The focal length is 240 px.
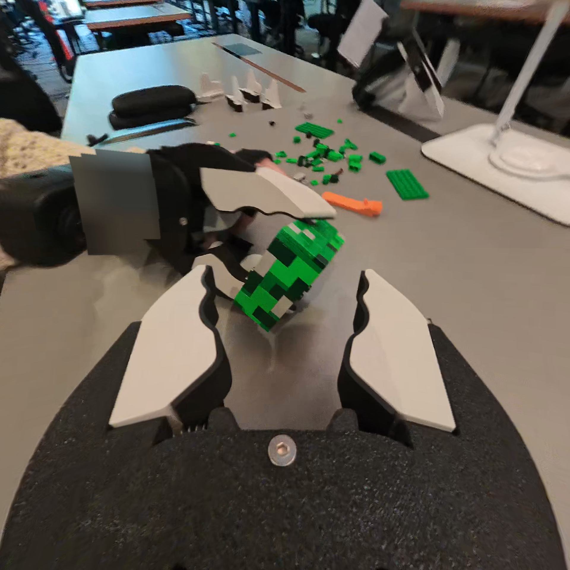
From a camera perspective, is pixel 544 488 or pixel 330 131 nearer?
pixel 544 488

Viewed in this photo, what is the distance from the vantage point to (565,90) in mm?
2428

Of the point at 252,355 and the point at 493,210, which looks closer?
the point at 252,355

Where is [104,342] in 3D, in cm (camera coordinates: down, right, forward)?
(4.8, -15.0, 19.8)

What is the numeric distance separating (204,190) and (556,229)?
354 mm

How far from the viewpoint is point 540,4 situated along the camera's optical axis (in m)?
1.072

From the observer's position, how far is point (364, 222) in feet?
0.898

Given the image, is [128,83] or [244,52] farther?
[244,52]

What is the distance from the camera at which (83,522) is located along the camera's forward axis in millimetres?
40

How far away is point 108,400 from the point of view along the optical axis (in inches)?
2.43

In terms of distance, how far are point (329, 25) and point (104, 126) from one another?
3.486 meters

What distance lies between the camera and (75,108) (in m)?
0.636

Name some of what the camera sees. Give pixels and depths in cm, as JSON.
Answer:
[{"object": "black case", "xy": [151, 105], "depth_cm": 53.0}, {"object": "orange brick separator", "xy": [354, 205], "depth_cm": 28.4}, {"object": "grey table", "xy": [431, 277], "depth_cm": 22.3}]

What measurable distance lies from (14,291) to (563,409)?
46.0 cm

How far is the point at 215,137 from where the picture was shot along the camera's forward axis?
0.426 m

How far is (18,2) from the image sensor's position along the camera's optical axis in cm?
198.6

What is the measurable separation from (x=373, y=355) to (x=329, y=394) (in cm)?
10.7

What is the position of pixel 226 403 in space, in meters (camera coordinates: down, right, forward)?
(0.083, -0.041, 0.167)
